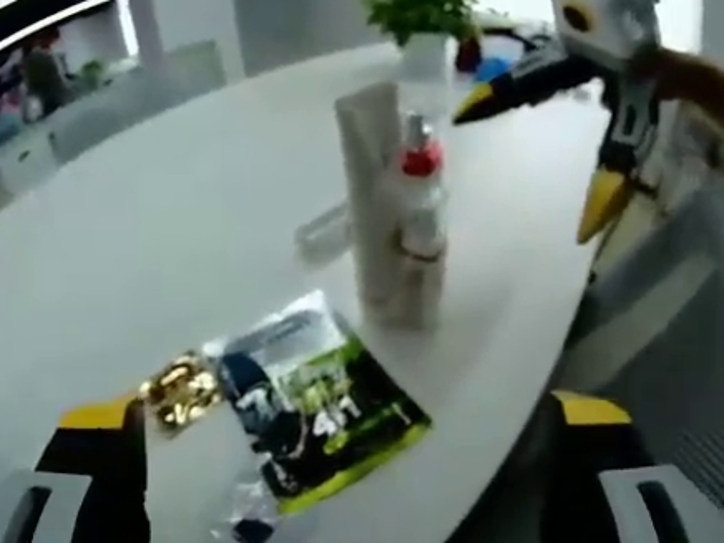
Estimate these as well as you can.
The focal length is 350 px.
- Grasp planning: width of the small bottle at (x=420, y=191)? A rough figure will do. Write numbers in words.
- three centimetres
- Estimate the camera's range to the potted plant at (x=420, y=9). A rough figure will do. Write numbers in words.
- seventy-seven centimetres
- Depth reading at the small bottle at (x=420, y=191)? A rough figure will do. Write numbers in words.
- twenty-two centimetres
